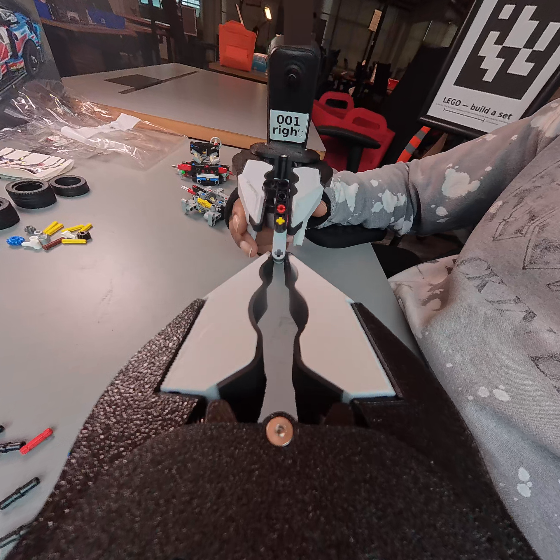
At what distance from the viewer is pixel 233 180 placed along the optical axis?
0.488m

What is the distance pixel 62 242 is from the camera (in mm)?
278

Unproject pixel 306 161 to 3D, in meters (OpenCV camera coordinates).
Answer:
(0.025, -0.114, 0.227)

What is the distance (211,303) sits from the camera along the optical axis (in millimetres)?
94

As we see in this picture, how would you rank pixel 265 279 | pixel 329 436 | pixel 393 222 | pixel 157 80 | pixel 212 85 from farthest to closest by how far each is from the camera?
pixel 212 85 > pixel 157 80 > pixel 393 222 > pixel 265 279 > pixel 329 436

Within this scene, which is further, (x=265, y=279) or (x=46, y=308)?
(x=46, y=308)

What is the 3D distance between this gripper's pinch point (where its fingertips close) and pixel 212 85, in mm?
1276

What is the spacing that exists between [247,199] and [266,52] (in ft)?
18.718

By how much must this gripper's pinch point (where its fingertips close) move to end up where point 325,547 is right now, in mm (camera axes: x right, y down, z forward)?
(7, 57, -115)

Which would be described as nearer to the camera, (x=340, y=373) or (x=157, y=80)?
(x=340, y=373)

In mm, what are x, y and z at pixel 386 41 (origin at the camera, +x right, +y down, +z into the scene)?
(2098, -4687, 4624)

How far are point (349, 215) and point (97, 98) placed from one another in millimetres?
713

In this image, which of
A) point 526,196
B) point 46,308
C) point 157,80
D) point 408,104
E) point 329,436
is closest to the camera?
point 329,436

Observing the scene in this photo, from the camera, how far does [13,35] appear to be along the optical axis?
40.7cm

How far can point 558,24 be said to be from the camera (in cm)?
44.1

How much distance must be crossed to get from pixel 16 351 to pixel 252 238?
0.695ft

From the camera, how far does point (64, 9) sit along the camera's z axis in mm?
2040

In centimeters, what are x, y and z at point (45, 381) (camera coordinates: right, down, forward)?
(-17.9, 7.7, 17.9)

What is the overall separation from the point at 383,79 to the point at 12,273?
5099 mm

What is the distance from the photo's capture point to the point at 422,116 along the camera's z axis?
646 mm

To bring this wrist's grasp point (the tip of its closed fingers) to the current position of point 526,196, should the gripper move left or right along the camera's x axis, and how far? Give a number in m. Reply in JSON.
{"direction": "right", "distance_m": 0.260}

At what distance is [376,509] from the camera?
0.041m

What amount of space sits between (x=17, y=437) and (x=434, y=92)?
0.941 meters

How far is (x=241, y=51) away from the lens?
2.145 m

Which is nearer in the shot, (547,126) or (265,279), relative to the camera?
(265,279)

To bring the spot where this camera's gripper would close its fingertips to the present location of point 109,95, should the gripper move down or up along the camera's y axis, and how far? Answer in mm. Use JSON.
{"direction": "up", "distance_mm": 483}

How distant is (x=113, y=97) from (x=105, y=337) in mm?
739
